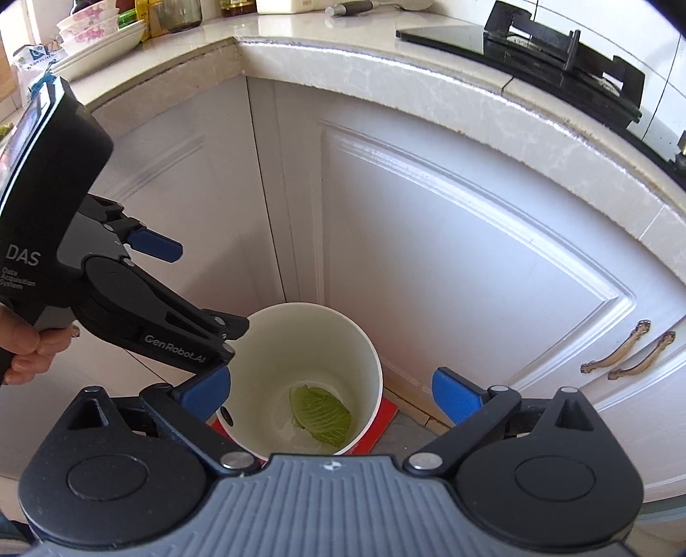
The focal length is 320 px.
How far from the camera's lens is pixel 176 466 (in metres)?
0.049

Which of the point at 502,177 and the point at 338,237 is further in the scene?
the point at 338,237

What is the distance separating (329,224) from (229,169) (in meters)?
0.187

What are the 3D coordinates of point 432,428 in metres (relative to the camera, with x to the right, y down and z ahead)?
(0.279, 0.374, 0.805)

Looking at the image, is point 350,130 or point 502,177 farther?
point 350,130

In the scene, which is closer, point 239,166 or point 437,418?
point 239,166

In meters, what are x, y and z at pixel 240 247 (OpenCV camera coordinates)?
(-0.180, -0.092, 0.604)

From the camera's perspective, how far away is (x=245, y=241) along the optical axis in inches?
23.96

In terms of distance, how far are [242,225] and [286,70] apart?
0.343 metres

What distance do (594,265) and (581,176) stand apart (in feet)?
0.410

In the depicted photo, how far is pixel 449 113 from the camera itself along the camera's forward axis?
0.217 metres

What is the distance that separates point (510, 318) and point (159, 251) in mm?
421

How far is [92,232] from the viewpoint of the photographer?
0.453 feet

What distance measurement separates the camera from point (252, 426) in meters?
0.521

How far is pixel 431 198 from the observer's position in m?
0.346

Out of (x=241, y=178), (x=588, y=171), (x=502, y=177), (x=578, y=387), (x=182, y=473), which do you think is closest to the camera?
(x=182, y=473)

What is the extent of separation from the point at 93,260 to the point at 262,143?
0.420 meters

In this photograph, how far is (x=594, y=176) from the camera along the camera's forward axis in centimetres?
16.7

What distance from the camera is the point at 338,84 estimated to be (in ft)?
0.840

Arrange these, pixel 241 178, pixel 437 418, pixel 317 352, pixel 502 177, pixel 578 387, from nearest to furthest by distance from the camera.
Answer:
pixel 502 177
pixel 578 387
pixel 241 178
pixel 317 352
pixel 437 418

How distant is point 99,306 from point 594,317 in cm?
44.5

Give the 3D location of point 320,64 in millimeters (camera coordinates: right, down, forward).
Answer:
(-12, -219, 247)

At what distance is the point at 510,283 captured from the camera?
0.350 meters
